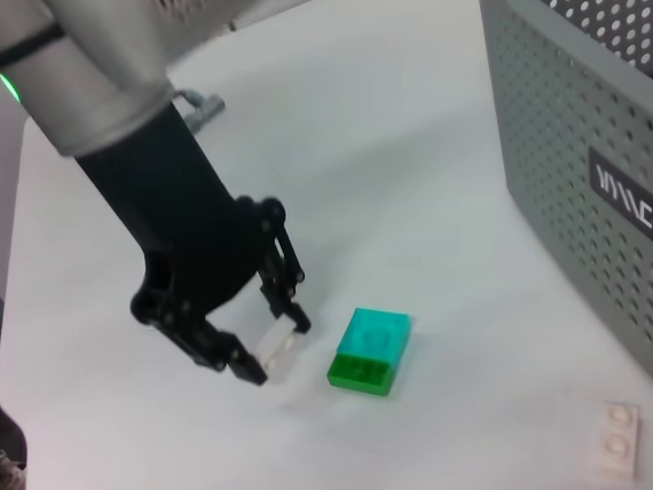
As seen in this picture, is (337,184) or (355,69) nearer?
(337,184)

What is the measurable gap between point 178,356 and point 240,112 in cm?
26.7

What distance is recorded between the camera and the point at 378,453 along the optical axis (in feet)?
1.116

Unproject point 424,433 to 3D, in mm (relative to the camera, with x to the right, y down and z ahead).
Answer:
(48, 92, 341)

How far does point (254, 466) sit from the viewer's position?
354 mm

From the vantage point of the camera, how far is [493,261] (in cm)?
40.9

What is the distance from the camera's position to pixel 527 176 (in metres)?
0.378

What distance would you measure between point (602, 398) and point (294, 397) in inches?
6.07

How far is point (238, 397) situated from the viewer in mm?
389

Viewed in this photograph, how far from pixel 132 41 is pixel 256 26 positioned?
0.508 m

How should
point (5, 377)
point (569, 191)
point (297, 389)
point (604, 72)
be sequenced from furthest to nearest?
point (5, 377) > point (297, 389) > point (569, 191) > point (604, 72)

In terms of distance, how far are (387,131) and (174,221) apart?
274 millimetres

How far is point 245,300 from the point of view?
0.445 metres

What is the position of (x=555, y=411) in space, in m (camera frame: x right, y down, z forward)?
(0.108, 0.079, 0.331)

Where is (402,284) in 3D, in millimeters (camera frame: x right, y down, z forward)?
(46, 24, 416)

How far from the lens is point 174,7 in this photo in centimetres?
26.3

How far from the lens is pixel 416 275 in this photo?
1.370ft

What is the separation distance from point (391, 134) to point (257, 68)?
0.202 m

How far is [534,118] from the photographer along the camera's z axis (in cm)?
33.3

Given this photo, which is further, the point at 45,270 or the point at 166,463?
the point at 45,270

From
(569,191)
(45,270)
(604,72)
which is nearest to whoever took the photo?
(604,72)

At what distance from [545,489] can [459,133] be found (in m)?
0.273

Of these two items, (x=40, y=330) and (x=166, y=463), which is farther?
(x=40, y=330)
